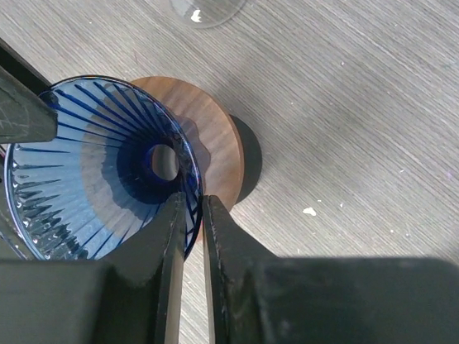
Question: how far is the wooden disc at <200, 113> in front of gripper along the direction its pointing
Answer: roughly 2.4 inches

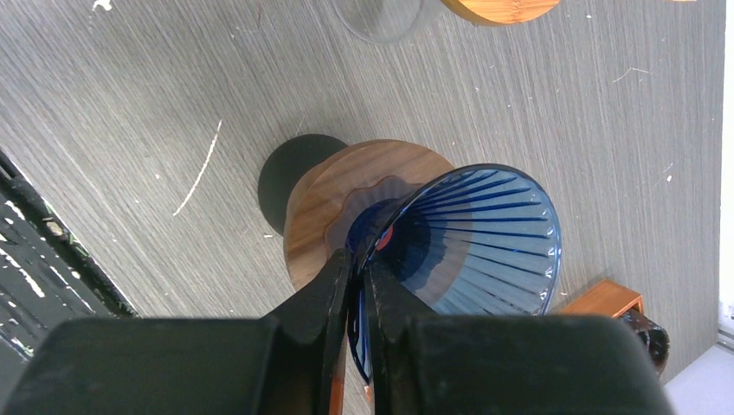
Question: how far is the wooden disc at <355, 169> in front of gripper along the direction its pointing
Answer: roughly 1.6 inches

